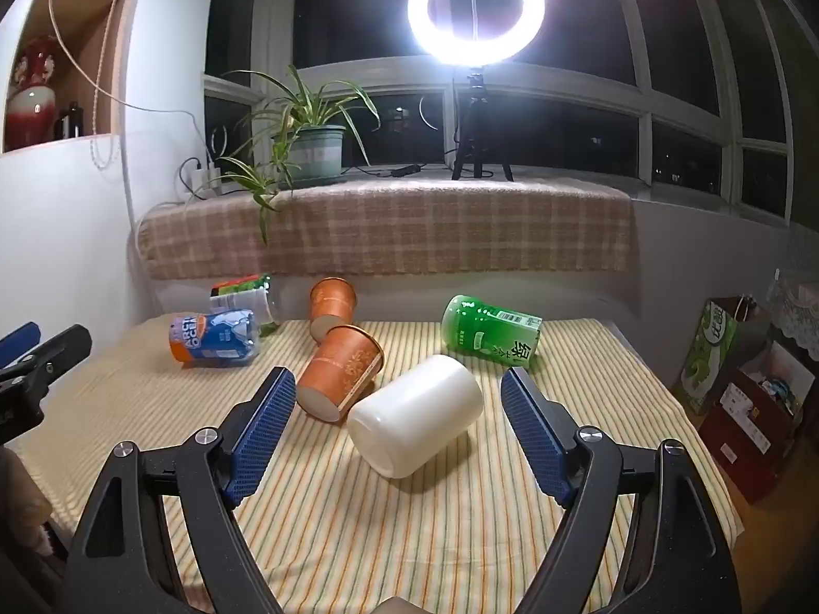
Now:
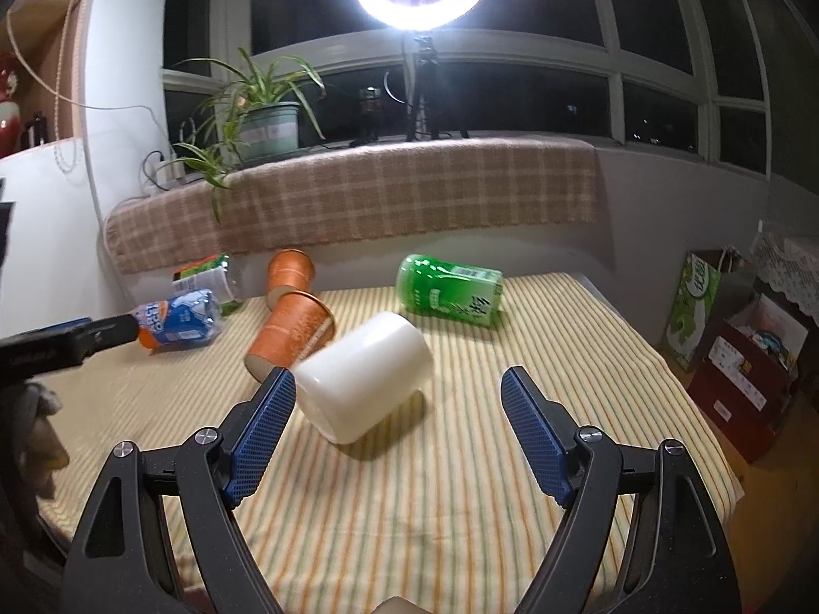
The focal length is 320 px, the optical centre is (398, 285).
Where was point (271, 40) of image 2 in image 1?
[310, 55]
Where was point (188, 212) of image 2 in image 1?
[228, 227]
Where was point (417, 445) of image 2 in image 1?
[463, 481]
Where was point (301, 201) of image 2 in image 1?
[348, 230]
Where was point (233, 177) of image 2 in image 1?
[280, 198]
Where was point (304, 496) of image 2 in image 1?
[356, 526]
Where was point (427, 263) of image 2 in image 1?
[473, 306]
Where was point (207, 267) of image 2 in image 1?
[249, 286]
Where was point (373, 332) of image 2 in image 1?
[429, 373]
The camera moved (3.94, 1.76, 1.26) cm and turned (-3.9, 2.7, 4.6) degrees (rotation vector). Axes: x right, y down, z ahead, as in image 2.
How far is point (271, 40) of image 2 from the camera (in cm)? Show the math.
In image 1: (310, 55)
Lens distortion: too large to triangulate
Depth ≈ 89.9 cm
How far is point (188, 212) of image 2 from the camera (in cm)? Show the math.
In image 1: (228, 227)
Lens distortion: too large to triangulate
Depth ≈ 44.7 cm
